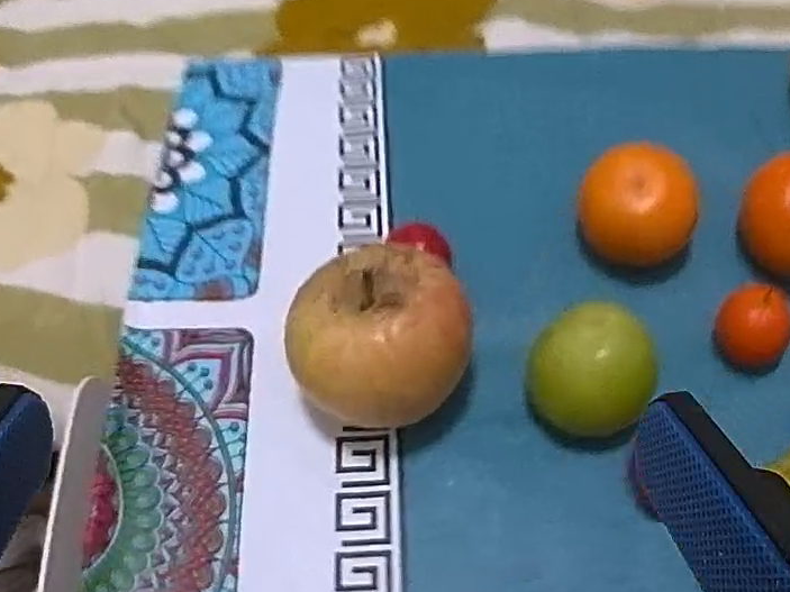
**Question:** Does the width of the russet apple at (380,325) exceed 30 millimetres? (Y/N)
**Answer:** Y

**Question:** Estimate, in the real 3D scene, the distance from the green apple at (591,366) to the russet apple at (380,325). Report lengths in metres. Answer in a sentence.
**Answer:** As the crow flies, the green apple at (591,366) to the russet apple at (380,325) is 0.081 metres.

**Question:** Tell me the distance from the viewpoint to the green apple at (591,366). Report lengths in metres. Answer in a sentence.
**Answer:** In this image, the depth of the green apple at (591,366) is roughly 0.240 metres.

